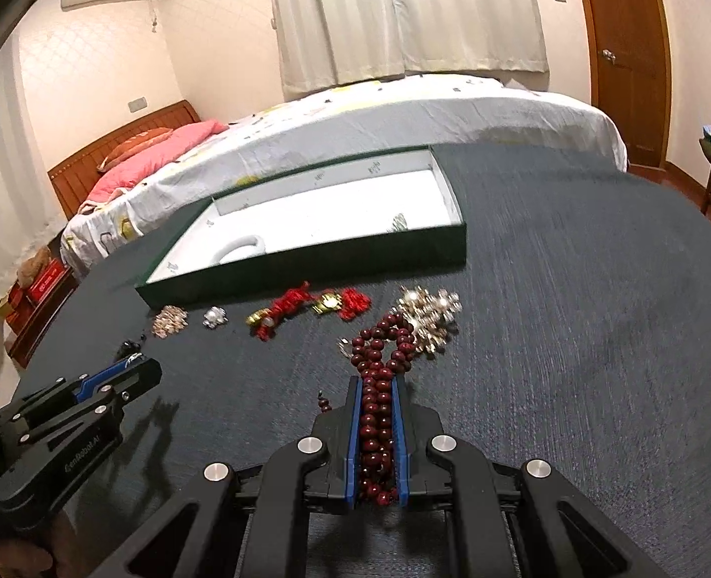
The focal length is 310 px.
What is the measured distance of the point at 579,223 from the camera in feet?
0.731

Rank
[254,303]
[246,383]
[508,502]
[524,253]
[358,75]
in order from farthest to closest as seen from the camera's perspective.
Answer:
[358,75] → [254,303] → [524,253] → [246,383] → [508,502]

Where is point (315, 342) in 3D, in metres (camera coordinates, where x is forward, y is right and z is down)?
(0.196, -0.027, 0.035)

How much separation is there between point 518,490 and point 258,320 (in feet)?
0.646

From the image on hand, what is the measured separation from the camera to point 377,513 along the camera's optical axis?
0.108 meters

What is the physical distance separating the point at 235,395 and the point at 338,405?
71 mm

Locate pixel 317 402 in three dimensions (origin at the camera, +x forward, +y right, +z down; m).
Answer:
(0.161, -0.022, 0.063)

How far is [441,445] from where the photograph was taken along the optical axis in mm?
71

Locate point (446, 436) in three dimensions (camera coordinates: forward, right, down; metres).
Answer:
(0.075, 0.025, 0.040)

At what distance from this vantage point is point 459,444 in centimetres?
7.1

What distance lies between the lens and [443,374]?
0.155 m

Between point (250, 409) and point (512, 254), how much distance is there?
0.703ft

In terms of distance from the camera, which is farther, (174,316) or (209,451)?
(174,316)

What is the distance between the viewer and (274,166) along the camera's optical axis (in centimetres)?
62.6

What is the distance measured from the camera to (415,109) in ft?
1.663

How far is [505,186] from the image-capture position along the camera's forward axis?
0.300 meters

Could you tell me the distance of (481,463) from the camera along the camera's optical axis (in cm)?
6.3

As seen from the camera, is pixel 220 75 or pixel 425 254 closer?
pixel 425 254

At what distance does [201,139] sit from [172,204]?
0.931 meters

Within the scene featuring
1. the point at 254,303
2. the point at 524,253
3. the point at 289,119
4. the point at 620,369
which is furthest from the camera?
the point at 289,119

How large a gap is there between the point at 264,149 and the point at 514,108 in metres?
0.528

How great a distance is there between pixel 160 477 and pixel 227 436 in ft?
0.203

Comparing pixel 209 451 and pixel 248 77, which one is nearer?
pixel 209 451
